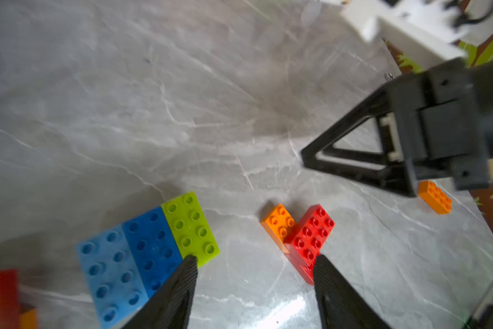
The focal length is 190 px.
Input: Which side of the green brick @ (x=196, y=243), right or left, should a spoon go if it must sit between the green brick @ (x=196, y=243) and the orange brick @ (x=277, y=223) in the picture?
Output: Right.
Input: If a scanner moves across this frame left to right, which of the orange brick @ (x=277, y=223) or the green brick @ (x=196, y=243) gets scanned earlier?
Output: The green brick.
